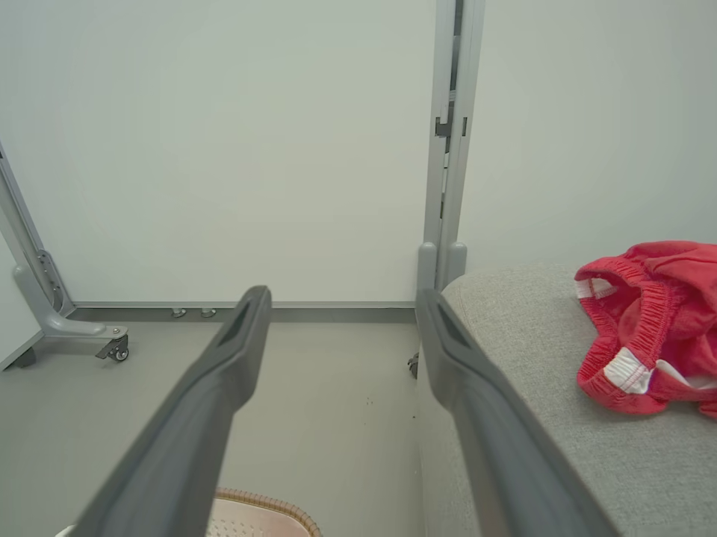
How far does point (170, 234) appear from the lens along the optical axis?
843 millimetres

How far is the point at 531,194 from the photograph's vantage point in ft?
2.538

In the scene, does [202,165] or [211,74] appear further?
[202,165]

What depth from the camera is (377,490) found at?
574mm

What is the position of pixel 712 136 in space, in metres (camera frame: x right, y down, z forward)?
(0.663, -0.248, 0.705)

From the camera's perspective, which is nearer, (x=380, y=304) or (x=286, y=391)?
(x=286, y=391)

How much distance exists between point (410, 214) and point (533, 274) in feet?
1.239

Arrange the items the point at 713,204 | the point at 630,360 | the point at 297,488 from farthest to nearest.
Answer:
the point at 713,204 > the point at 297,488 > the point at 630,360

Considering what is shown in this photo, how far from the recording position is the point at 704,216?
77.6cm

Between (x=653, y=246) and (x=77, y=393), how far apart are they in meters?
1.016

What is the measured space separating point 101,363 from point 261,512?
669 mm

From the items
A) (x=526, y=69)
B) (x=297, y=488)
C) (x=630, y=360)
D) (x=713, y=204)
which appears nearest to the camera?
(x=630, y=360)

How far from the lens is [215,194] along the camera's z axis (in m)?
0.797

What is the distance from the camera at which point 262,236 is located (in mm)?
841

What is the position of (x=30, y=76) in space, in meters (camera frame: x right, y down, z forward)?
(-0.677, -0.400, 0.680)

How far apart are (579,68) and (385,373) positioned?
0.684 m

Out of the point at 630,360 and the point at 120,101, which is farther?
the point at 120,101

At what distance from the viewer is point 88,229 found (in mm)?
838

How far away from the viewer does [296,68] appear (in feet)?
2.239

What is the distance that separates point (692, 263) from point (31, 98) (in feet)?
3.540

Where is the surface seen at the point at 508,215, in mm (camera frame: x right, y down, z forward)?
(316, -110, 797)

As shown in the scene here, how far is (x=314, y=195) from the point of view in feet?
2.609

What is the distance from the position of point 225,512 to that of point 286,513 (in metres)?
0.079
